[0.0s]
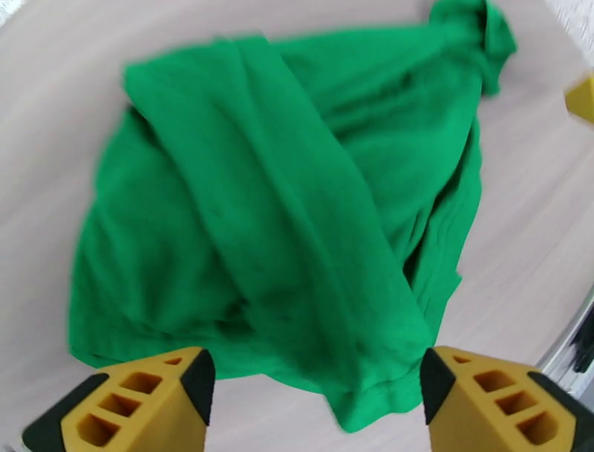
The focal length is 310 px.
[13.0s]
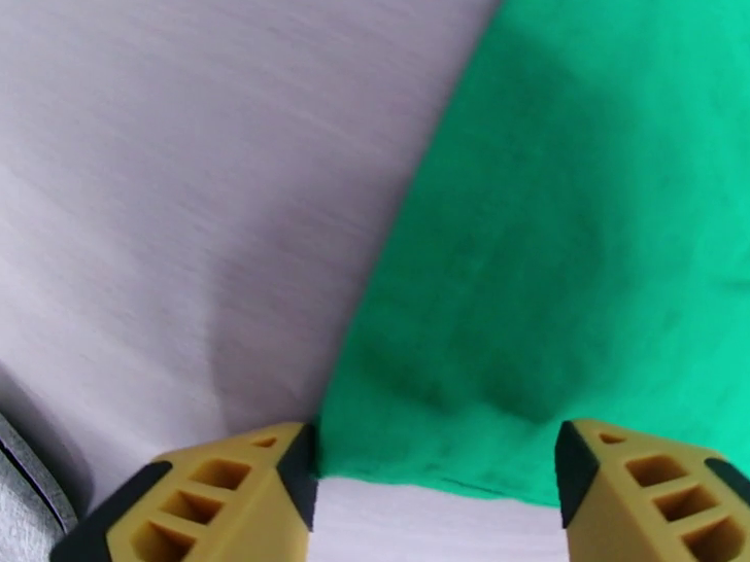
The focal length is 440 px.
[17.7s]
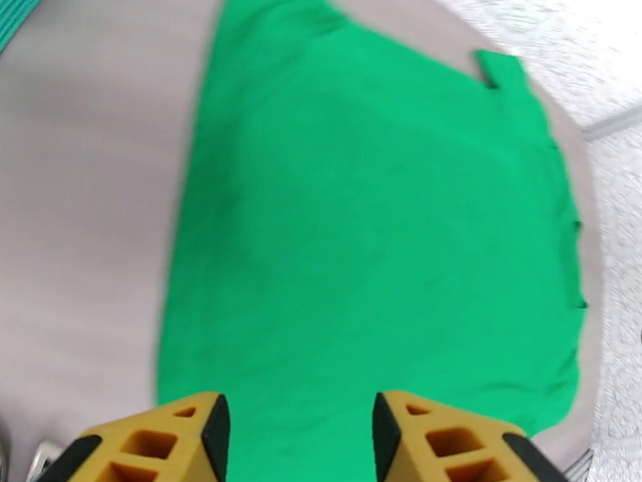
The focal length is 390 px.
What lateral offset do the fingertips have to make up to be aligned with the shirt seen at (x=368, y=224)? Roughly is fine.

6 cm to the right

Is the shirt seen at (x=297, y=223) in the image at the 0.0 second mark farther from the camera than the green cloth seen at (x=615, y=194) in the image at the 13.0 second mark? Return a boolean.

True

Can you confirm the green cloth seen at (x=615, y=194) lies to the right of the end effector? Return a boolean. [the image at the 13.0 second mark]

True

